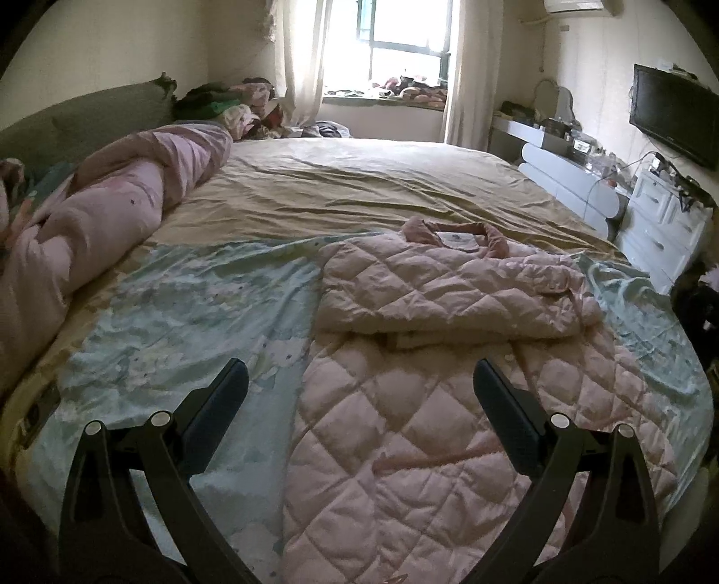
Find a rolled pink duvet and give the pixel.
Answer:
[90, 224]

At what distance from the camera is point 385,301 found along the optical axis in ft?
1.161

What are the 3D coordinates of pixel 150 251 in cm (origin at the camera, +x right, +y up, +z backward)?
(-51.4, 8.4, -53.7)

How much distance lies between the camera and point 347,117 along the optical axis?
232.0 cm

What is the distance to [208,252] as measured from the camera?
1.773ft

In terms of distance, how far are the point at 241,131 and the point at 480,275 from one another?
5.836ft

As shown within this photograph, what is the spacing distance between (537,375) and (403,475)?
0.736ft

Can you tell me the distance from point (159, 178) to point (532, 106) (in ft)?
10.549

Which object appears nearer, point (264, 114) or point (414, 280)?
point (414, 280)

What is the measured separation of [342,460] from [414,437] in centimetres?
7.8

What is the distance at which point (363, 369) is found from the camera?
311mm

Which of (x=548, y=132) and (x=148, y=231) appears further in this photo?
(x=548, y=132)

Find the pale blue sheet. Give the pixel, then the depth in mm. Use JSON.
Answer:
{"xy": [179, 314], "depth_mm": 408}

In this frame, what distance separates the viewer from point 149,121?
107.2 centimetres

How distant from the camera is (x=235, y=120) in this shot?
1.435 meters

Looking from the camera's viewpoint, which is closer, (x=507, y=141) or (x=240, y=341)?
(x=240, y=341)

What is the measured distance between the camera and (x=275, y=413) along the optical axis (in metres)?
0.290

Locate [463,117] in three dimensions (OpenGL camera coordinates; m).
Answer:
(1.017, 1.627, -2.185)

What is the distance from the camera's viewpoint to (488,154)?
4.775 ft
